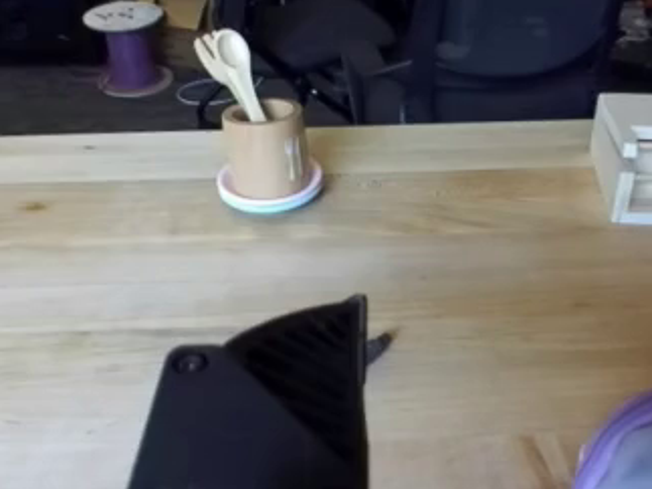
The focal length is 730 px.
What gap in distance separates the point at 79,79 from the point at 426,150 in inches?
102.87

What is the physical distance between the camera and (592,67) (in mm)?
1371

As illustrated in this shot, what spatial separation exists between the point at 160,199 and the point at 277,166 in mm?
107

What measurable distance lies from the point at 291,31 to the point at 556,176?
1583 mm

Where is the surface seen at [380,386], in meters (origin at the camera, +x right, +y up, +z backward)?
(0.033, -0.085, -0.438)

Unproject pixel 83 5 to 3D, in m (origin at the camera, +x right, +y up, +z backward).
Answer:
(-1.051, 1.043, -3.298)

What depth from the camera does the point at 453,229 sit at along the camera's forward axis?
0.569 metres

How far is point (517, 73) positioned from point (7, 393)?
3.637 feet

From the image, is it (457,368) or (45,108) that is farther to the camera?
(45,108)

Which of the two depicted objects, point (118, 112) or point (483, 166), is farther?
point (118, 112)

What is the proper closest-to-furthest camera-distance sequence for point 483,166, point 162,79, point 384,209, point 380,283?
point 380,283 < point 384,209 < point 483,166 < point 162,79

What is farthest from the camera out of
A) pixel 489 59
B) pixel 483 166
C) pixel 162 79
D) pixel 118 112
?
pixel 162 79

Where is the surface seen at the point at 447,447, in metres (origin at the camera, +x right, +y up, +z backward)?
(0.066, -0.110, -0.395)

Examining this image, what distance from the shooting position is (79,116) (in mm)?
2746

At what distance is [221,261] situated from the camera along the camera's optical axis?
559 millimetres

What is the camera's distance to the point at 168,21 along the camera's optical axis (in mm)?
3320

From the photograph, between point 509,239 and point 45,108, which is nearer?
point 509,239

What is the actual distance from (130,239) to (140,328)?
11.1 cm

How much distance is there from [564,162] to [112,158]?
412 millimetres

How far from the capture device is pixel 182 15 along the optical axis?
332.8 centimetres

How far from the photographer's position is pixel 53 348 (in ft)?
1.601

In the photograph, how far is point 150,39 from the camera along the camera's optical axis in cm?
297.7

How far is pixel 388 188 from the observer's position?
63.0 centimetres
